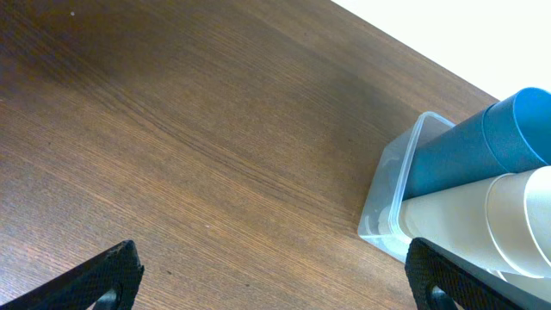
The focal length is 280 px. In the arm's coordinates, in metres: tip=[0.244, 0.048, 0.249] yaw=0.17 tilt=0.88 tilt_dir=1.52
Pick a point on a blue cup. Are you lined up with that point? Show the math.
Blue cup: at (496, 145)
Where the gripper would land if lowered vertically: (216, 266)
Gap right in the image: about 0.243 m
Gap up in the image: about 0.108 m
Image right, in the arm's axes = (cos(yaw), sin(yaw)) = (cos(0.17), sin(0.17)) = (0.986, 0.169)
Image up, in the arm's axes = (-sin(yaw), cos(yaw)) = (-0.169, 0.986)
Move = gap right * image right + gap up * image up = 0.243 * (0.986, 0.169) + 0.108 * (-0.169, 0.986) = (0.221, 0.148) m
New position = tip + move = (0.244, 0.048) + (0.221, 0.148) = (0.465, 0.196) m
Length of the move = sqrt(0.221^2 + 0.148^2) = 0.266 m
Lined up (within 0.02 m)? 0.266 >= 0.02, so no
